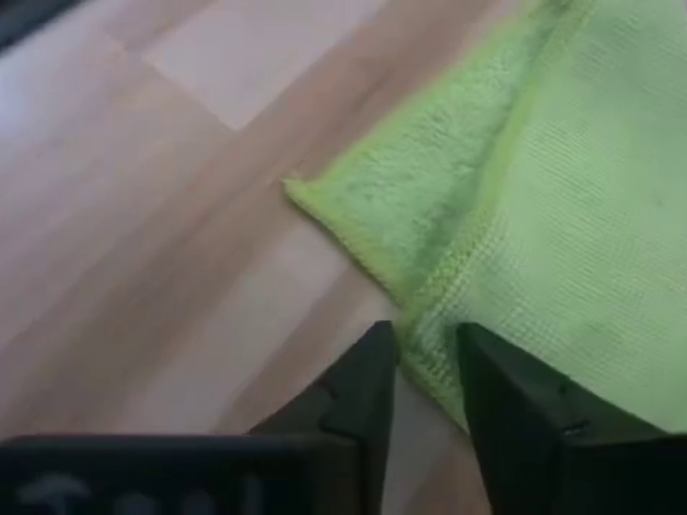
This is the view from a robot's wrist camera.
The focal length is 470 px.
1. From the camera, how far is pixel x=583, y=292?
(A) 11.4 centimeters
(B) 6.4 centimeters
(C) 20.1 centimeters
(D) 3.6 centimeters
(A) 11.4 centimeters
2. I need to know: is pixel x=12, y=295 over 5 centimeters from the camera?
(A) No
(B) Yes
(B) Yes
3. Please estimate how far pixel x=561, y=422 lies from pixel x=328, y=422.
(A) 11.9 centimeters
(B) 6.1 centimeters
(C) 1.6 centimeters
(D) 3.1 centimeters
(D) 3.1 centimeters
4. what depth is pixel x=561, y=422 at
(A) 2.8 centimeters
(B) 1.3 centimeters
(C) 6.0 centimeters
(C) 6.0 centimeters
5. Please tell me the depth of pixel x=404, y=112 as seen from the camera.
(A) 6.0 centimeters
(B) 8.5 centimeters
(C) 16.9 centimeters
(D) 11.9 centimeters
(D) 11.9 centimeters
